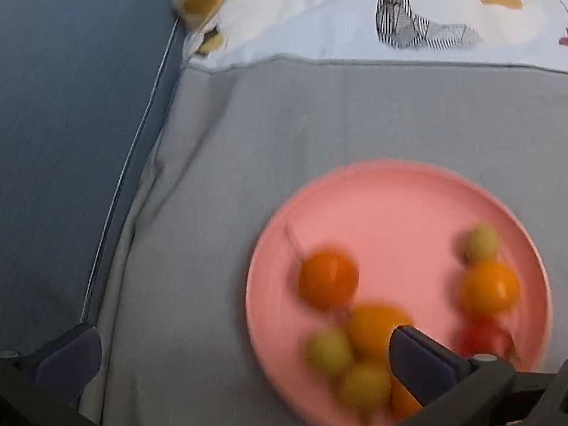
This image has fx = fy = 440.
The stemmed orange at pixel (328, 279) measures 4 cm across.
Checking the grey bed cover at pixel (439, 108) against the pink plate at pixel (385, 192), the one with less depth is the pink plate.
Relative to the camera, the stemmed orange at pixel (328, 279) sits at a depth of 27 cm.
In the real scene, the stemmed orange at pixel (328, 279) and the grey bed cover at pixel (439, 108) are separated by 22 cm, point to point.
